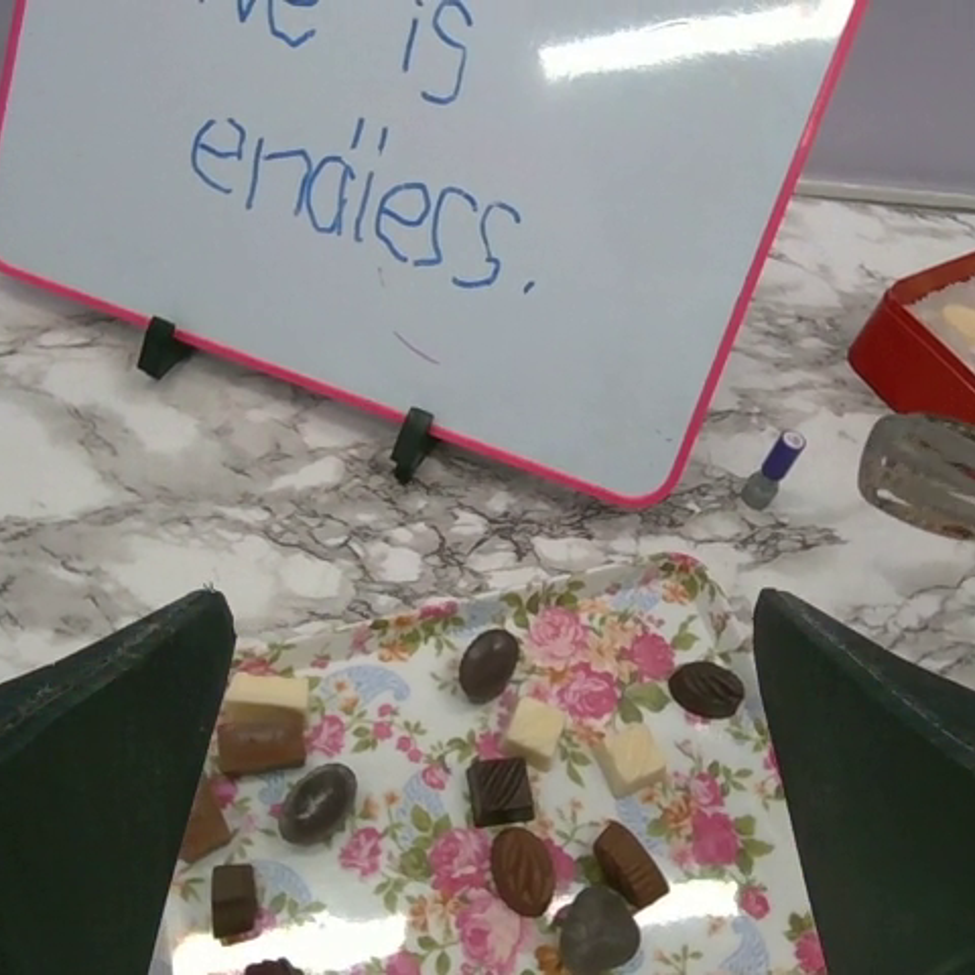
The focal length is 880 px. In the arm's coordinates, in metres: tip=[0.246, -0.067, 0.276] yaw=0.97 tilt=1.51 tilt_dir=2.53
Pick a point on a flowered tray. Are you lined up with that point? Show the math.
Flowered tray: at (382, 904)
Spot straight below the gripper: (409, 925)
Error right in the picture ≈ -0.011 m
Error up in the picture ≈ 0.007 m
Picture right, in the arm's axes = (cos(yaw), sin(yaw)) = (cos(0.97), sin(0.97)) = (0.565, 0.825)
Picture up, in the arm's axes = (-sin(yaw), cos(yaw)) = (-0.825, 0.565)
Move = error right × picture right + error up × picture up = -0.011 × (0.565, 0.825) + 0.007 × (-0.825, 0.565) = (-0.012, -0.005) m
Target = tip + move = (0.246, -0.067) + (-0.012, -0.005) = (0.234, -0.072) m
Length of the move = √((-0.012)² + (-0.005)²) = 0.013 m
Lined up (within 0.02 m)? 0.013 < 0.02, so yes
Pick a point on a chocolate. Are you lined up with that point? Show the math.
Chocolate: at (317, 803)
Spot straight below the gripper: (409, 925)
Error right in the picture ≈ -0.040 m
Error up in the picture ≈ 0.041 m
Picture right, in the arm's axes = (cos(yaw), sin(yaw)) = (cos(0.97), sin(0.97)) = (0.565, 0.825)
Picture up, in the arm's axes = (-sin(yaw), cos(yaw)) = (-0.825, 0.565)
Move = error right × picture right + error up × picture up = -0.040 × (0.565, 0.825) + 0.041 × (-0.825, 0.565) = (-0.056, -0.010) m
Target = tip + move = (0.246, -0.067) + (-0.056, -0.010) = (0.190, -0.077) m
Length of the move = √((-0.056)² + (-0.010)²) = 0.057 m
Lined up (within 0.02 m)? 0.057 ≥ 0.02, so no
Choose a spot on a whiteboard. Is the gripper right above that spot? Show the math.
Whiteboard: at (431, 198)
Spot straight below the gripper: (409, 925)
Error right in the picture ≈ -0.018 m (measured in the arm's xy plane; from this camera angle, the point appears right of the landing spot)
Error up in the picture ≈ 0.320 m
Picture right, in the arm's axes = (cos(yaw), sin(yaw)) = (cos(0.97), sin(0.97)) = (0.565, 0.825)
Picture up, in the arm's axes = (-sin(yaw), cos(yaw)) = (-0.825, 0.565)
Move = error right × picture right + error up × picture up = -0.018 × (0.565, 0.825) + 0.320 × (-0.825, 0.565) = (-0.274, 0.166) m
Target = tip + move = (0.246, -0.067) + (-0.274, 0.166) = (-0.028, 0.099) m
Length of the move = √((-0.274)² + 0.166²) = 0.320 m
Lined up (within 0.02 m)? 0.320 ≥ 0.02, so no
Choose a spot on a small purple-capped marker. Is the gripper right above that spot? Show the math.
Small purple-capped marker: at (760, 488)
Spot straight below the gripper: (409, 925)
Error right in the picture ≈ 0.183 m
Error up in the picture ≈ 0.231 m
Picture right, in the arm's axes = (cos(yaw), sin(yaw)) = (cos(0.97), sin(0.97)) = (0.565, 0.825)
Picture up, in the arm's axes = (-sin(yaw), cos(yaw)) = (-0.825, 0.565)
Move = error right × picture right + error up × picture up = 0.183 × (0.565, 0.825) + 0.231 × (-0.825, 0.565) = (-0.087, 0.281) m
Target = tip + move = (0.246, -0.067) + (-0.087, 0.281) = (0.159, 0.214) m
Length of the move = √((-0.087)² + 0.281²) = 0.294 m
Lined up (within 0.02 m)? 0.294 ≥ 0.02, so no
